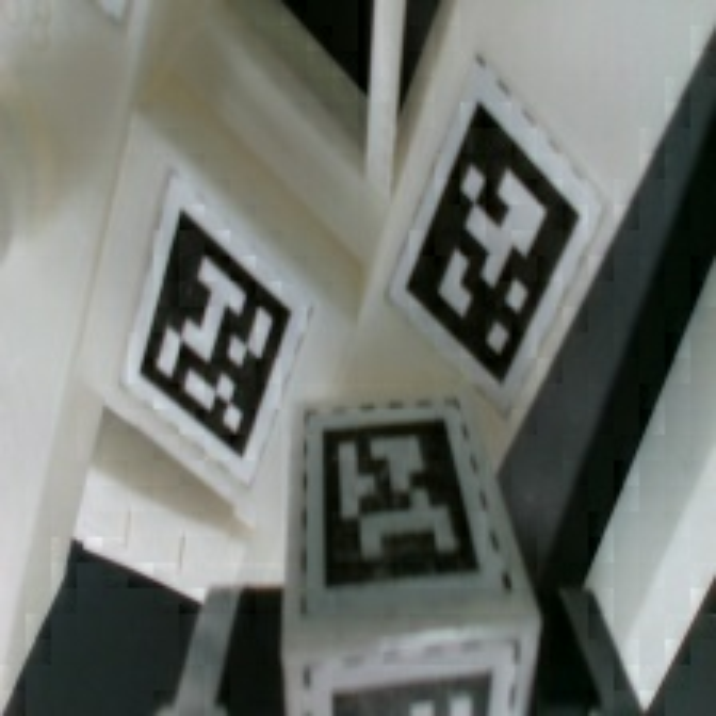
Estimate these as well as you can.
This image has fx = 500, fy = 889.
The distance from the camera to pixel (x=39, y=669) is 24.5cm.
The camera's distance to pixel (x=529, y=270) comes out to 8.3cm.
As the crow flies, pixel (x=407, y=295) to pixel (x=39, y=669) is 24.7cm.
Pixel (x=653, y=423) lies at a distance from pixel (x=209, y=302) of about 18.2cm.
Looking through the camera, pixel (x=340, y=257) is about 8.9cm away.
Seen from the camera, pixel (x=407, y=295) lies at a depth of 8.5cm.
The estimated distance from pixel (x=529, y=270) to pixel (x=23, y=30) is 8.0cm.
